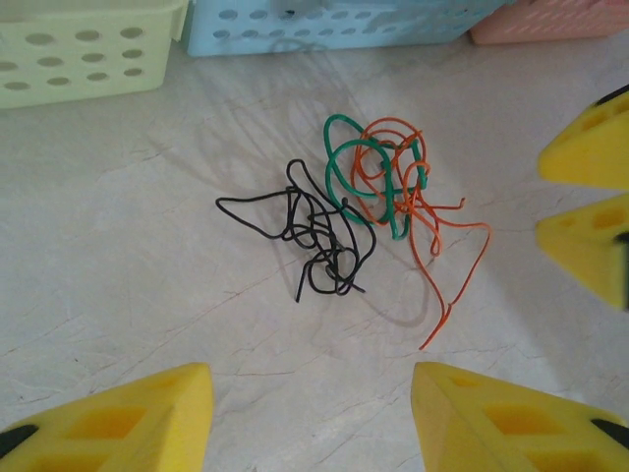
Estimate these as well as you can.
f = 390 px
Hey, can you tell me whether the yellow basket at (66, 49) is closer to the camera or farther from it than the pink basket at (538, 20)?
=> Closer.
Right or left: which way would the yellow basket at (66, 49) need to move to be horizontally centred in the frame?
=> Right.
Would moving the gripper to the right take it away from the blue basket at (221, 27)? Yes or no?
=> Yes.
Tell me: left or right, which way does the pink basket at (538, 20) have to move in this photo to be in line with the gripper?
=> Left.
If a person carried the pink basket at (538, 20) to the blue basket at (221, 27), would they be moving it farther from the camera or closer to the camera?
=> Closer.
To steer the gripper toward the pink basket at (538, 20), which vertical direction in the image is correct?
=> Up.
